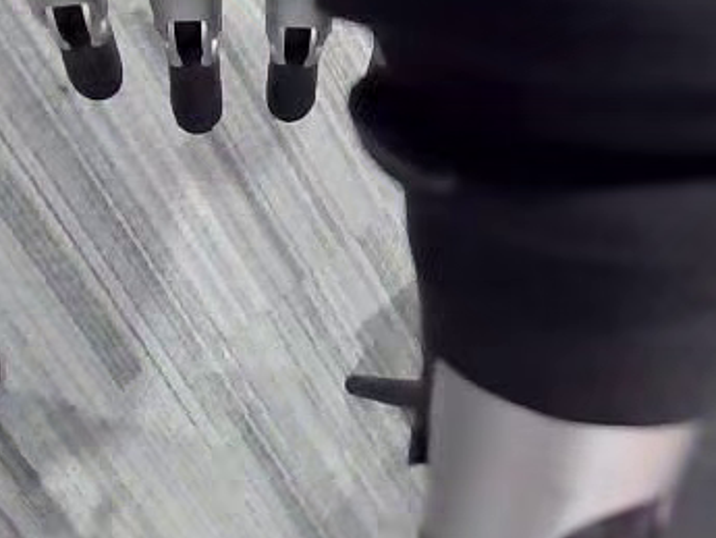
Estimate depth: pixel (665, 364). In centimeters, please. 8.1 centimeters.
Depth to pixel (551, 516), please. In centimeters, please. 9.7 centimeters.
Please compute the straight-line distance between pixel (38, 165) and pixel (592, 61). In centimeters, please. 54.2 centimeters.
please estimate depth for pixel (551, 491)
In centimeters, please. 9.4 centimeters.
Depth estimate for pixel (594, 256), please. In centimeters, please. 7.1 centimeters.
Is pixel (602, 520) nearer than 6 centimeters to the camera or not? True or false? False.
